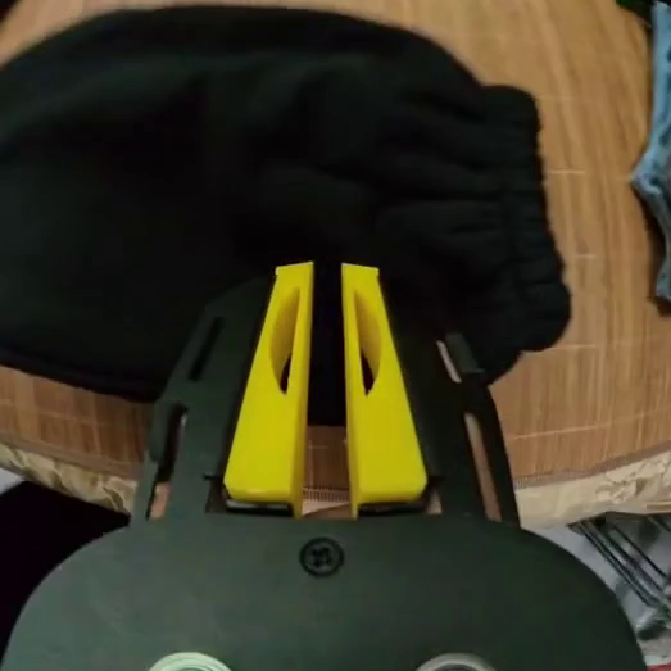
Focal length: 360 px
Compute the depth of the spot at pixel (556, 0) in camera coordinates.

18.8 cm

What's the camera's distance to the spot at pixel (98, 180)?

19.0 cm

Less than 15 cm from the camera: is that where the spot at pixel (461, 8) is? True or false?

false

Between the spot at pixel (629, 217) and the spot at pixel (356, 85), which is nearer the lens?

the spot at pixel (356, 85)

